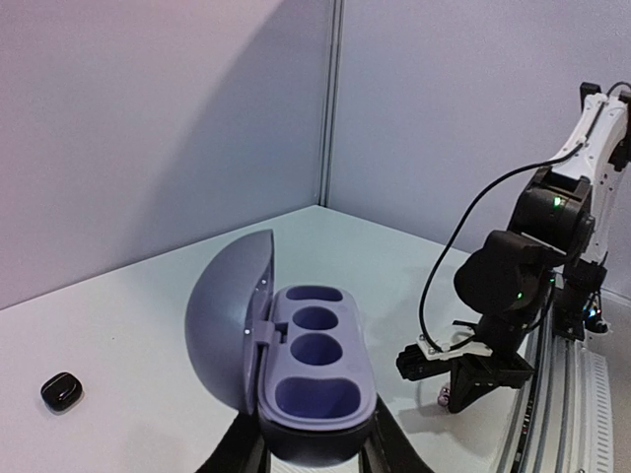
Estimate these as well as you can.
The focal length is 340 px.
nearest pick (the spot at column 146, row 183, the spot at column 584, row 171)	The spot at column 584, row 171.
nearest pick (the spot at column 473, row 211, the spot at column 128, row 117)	The spot at column 128, row 117.
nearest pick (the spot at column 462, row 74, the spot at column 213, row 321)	The spot at column 213, row 321.
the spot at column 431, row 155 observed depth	867mm.
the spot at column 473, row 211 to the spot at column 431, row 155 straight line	192mm.
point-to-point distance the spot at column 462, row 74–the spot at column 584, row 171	600mm.
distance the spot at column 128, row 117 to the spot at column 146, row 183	140mm.
